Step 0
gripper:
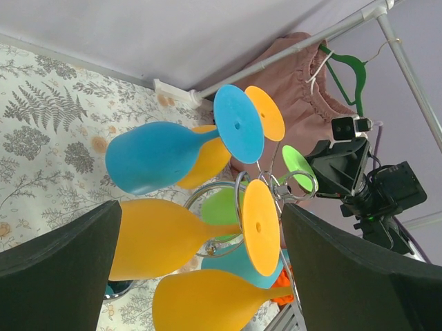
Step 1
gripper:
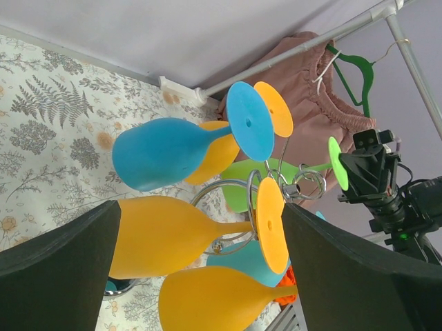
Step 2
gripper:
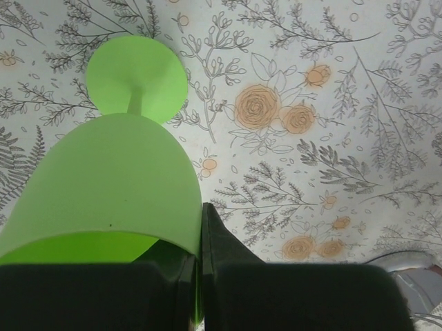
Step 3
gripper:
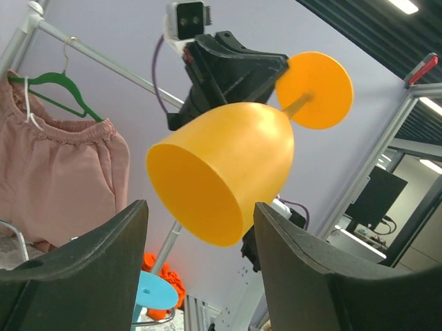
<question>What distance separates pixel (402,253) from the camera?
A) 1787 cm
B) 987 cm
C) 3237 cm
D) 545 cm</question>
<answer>D) 545 cm</answer>
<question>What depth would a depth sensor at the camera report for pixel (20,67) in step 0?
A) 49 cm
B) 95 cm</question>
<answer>A) 49 cm</answer>
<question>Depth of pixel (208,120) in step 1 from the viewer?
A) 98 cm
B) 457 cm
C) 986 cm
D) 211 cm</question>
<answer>A) 98 cm</answer>
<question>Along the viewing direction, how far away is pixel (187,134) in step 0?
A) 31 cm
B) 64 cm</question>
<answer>A) 31 cm</answer>
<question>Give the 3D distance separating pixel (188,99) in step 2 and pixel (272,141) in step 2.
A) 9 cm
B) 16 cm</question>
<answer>A) 9 cm</answer>
